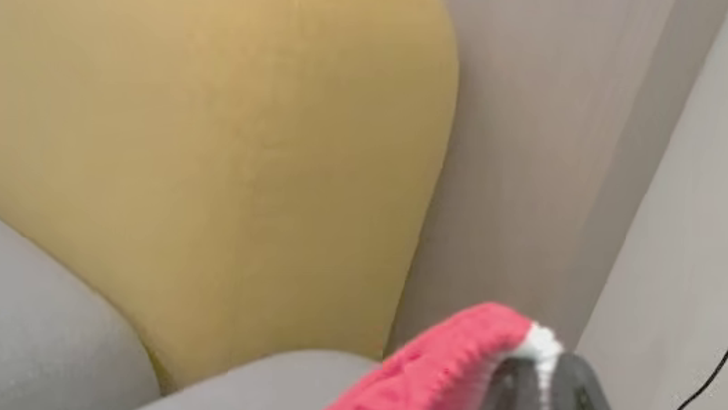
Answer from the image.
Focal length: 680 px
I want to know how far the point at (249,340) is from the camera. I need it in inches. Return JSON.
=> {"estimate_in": 28.2}
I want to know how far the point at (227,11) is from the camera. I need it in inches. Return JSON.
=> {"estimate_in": 23.4}
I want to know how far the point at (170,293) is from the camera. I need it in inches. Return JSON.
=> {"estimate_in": 26.1}
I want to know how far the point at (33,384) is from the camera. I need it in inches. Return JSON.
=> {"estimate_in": 24.2}
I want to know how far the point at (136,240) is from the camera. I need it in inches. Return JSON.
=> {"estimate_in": 25.6}
